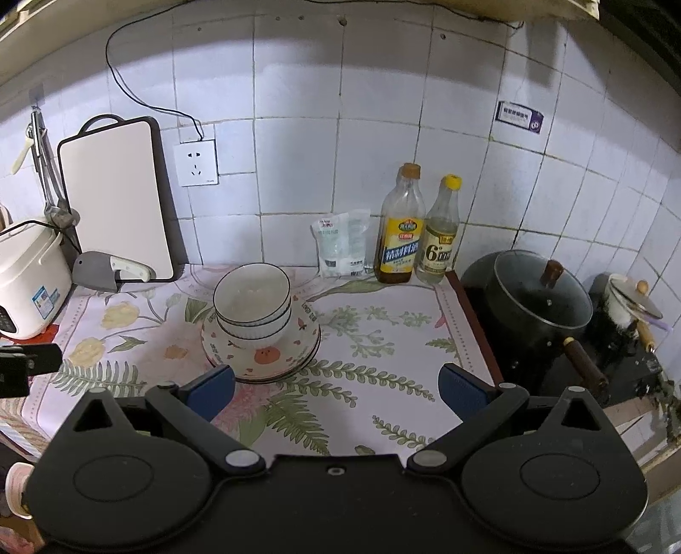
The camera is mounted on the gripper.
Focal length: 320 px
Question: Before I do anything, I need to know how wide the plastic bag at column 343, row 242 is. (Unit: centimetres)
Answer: To grasp the plastic bag at column 343, row 242, the gripper must open about 9.9 centimetres.

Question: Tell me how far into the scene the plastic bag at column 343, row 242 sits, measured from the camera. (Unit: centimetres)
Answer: The plastic bag at column 343, row 242 sits 63.7 centimetres from the camera.

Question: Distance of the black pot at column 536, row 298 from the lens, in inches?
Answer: The z-distance from the camera to the black pot at column 536, row 298 is 20.8 inches.

